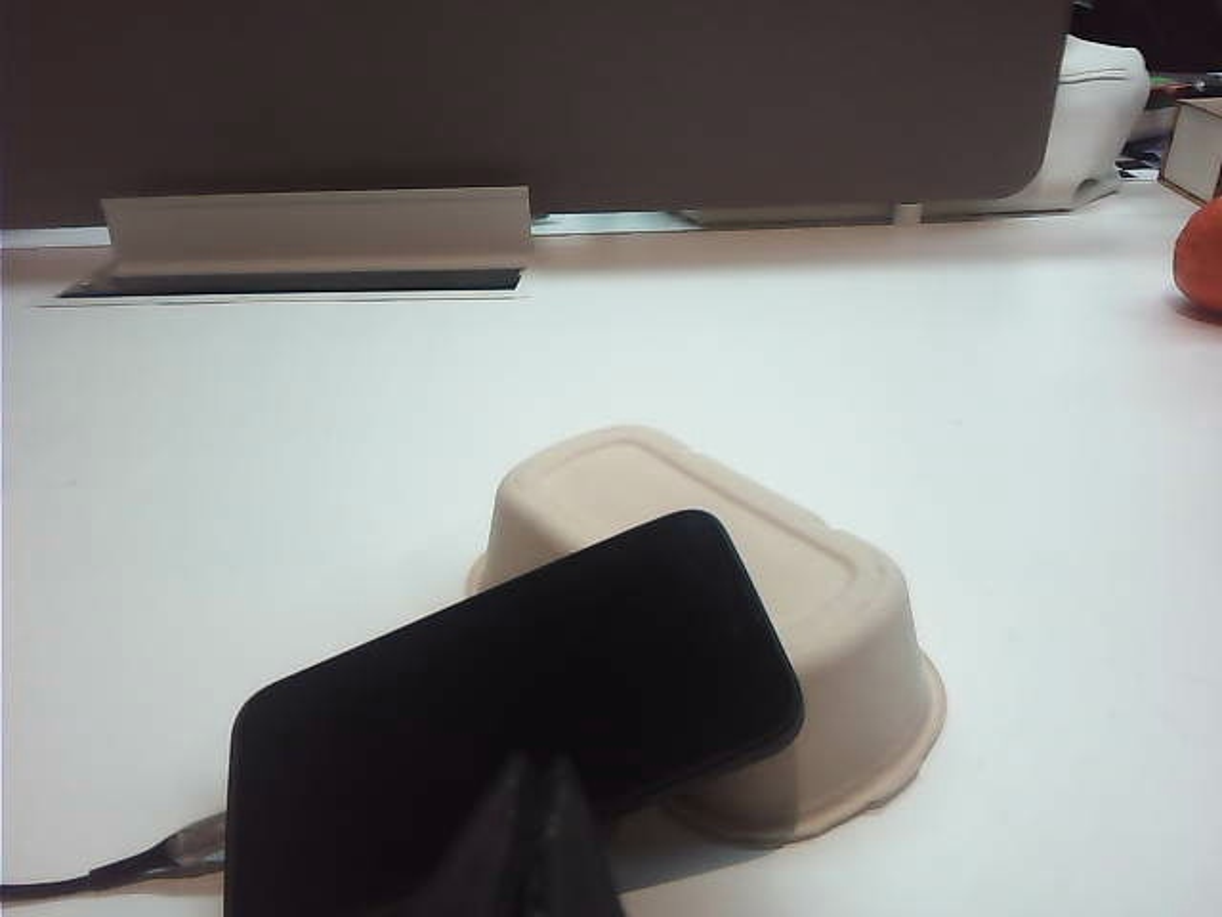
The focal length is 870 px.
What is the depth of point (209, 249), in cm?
74.7
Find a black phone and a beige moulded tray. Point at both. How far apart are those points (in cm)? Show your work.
Black phone: pixel (631, 660), depth: about 24.5 cm
Beige moulded tray: pixel (833, 593), depth: about 27.4 cm
Difference in the image plane: about 6.6 cm
Depth difference = 27.4 - 24.5 = 2.9 cm
Total distance = sqrt(difference in the image plane^2 + depth difference^2) = sqrt(6.6^2 + 2.9^2) = 7.2 cm
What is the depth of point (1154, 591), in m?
0.344
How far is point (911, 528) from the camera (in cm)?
38.6
